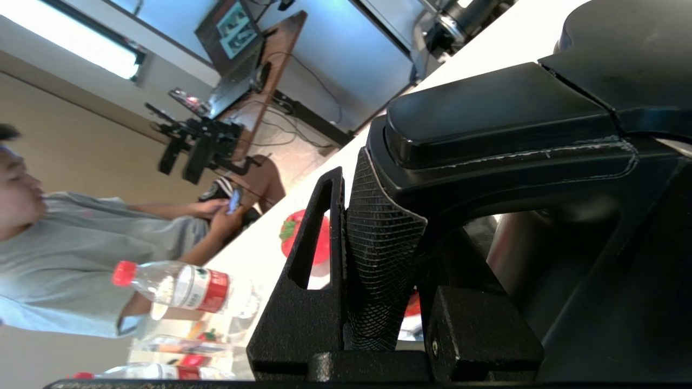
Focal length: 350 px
the point at column 368, row 92 depth: 1.85 m
the point at column 211, row 36 distance from viewpoint: 1.37 m
camera depth of the point at column 308, row 54: 1.64 m
camera range to the point at column 334, row 105: 1.87 m
dist the point at column 368, row 92 to the point at column 93, row 162: 1.90 m
distance from camera to the point at column 93, row 162: 2.34 m
the point at column 456, row 68 distance from lens: 0.43 m
